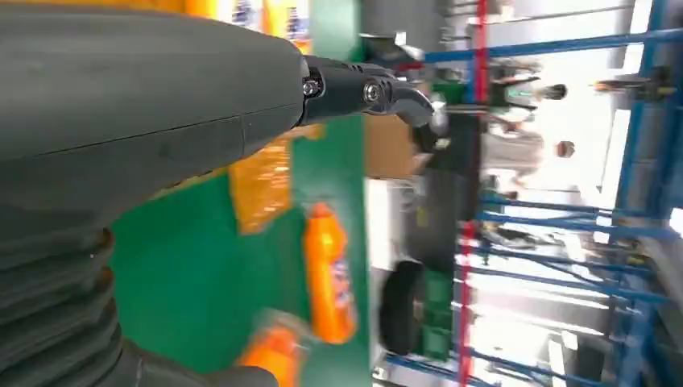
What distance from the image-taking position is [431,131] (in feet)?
2.430

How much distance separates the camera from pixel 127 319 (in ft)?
1.121

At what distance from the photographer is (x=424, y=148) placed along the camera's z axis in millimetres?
761

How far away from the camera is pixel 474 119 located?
129.7cm

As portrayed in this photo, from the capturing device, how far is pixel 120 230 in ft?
1.072
